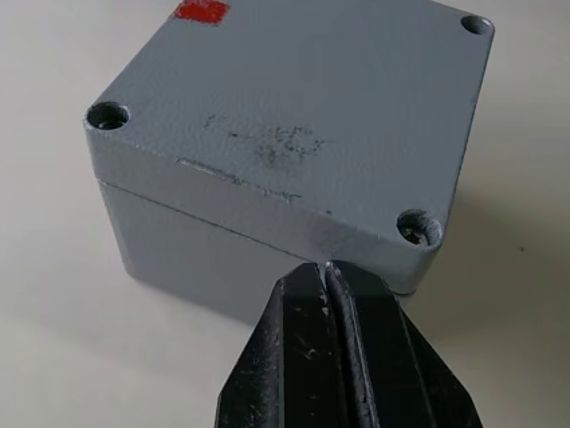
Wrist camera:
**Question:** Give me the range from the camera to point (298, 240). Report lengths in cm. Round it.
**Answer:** approx. 10 cm

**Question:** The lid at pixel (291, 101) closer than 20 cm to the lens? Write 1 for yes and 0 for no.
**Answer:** 1

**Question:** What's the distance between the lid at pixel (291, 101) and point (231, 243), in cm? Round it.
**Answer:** approx. 3 cm

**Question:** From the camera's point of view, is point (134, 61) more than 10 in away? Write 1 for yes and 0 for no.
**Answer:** 0

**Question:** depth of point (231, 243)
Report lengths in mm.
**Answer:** approx. 114 mm

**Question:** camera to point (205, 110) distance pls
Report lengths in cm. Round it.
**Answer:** approx. 11 cm

